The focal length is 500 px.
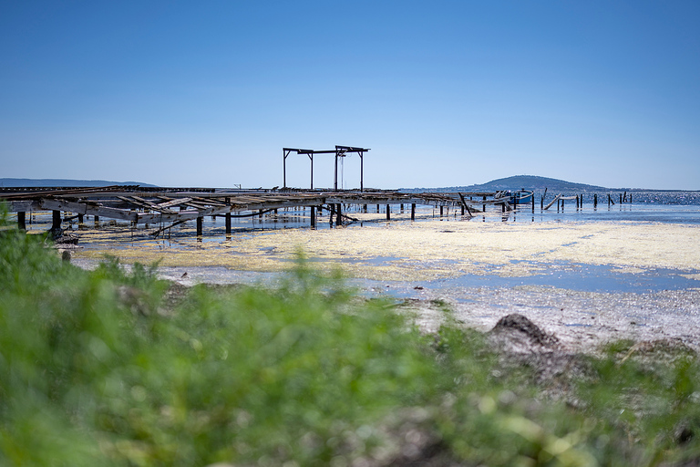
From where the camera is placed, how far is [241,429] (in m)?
1.44

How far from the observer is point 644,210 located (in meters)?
47.6

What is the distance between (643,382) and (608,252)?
36.8 ft

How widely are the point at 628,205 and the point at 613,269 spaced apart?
201 feet

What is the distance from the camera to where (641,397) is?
9.96ft

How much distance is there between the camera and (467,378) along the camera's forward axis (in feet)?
7.63

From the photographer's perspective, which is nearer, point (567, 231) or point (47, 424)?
point (47, 424)

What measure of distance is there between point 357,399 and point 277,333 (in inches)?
13.7

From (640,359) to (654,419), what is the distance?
146 cm

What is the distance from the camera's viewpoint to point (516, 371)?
3.18 m

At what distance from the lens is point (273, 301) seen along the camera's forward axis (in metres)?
2.08

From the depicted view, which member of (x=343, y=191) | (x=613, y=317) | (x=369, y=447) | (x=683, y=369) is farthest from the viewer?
(x=343, y=191)

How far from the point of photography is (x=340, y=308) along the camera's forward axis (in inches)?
92.1

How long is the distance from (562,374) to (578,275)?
659 centimetres

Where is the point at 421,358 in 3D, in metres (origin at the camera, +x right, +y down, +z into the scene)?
(0.29, 0.51, 2.01)

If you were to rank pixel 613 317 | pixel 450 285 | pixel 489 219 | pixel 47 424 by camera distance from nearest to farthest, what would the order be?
1. pixel 47 424
2. pixel 613 317
3. pixel 450 285
4. pixel 489 219

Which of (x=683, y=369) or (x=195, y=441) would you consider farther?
(x=683, y=369)

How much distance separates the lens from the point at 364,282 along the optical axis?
28.3 feet

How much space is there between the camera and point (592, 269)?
1011 cm

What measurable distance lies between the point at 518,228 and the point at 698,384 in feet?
65.4

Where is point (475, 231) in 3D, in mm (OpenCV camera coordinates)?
(5067, -92, 20031)

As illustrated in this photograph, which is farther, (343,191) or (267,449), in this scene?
(343,191)

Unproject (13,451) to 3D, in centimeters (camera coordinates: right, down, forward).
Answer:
(-81, 52, 119)
